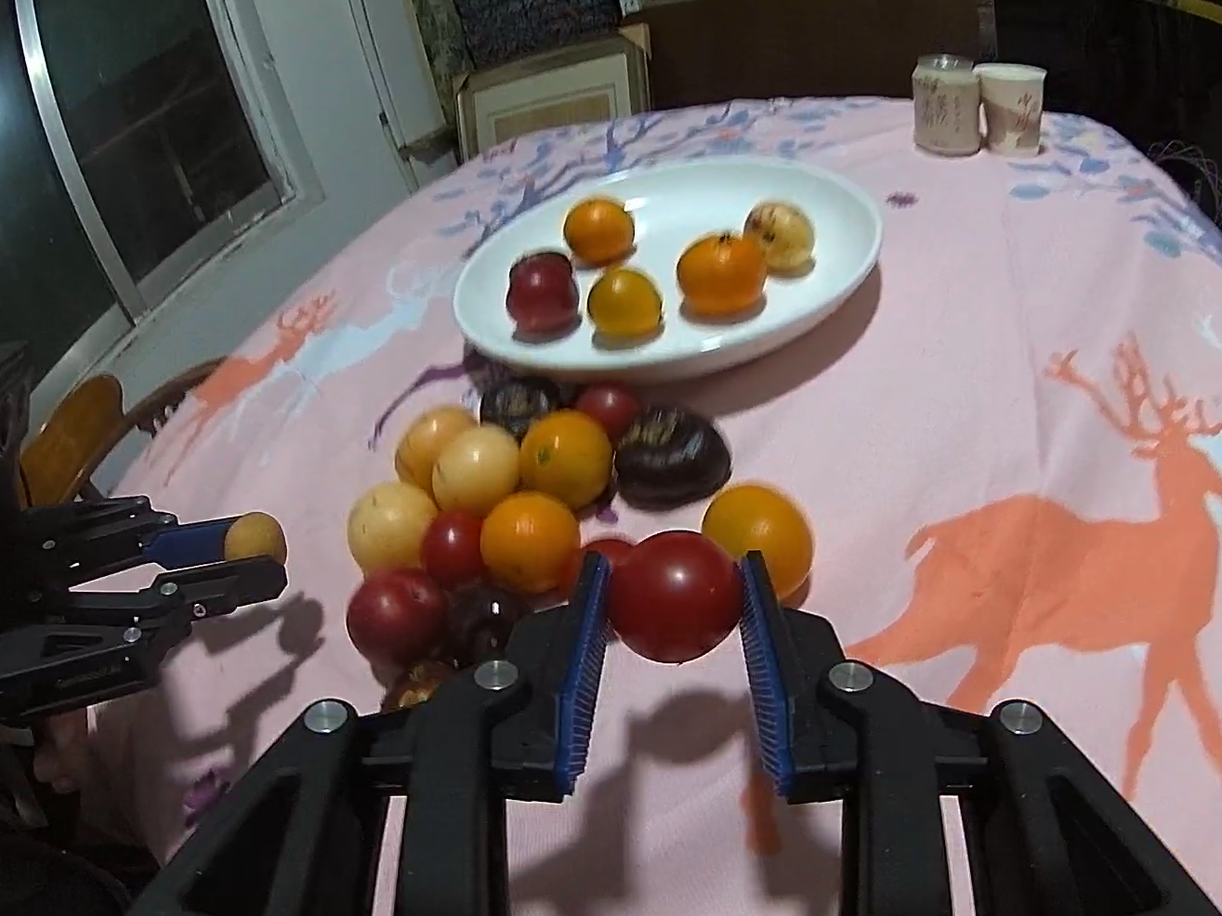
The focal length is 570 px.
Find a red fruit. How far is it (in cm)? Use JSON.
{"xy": [674, 595], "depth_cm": 10.9}
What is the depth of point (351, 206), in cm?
133.0
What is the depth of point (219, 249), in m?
1.051
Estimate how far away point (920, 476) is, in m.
0.203
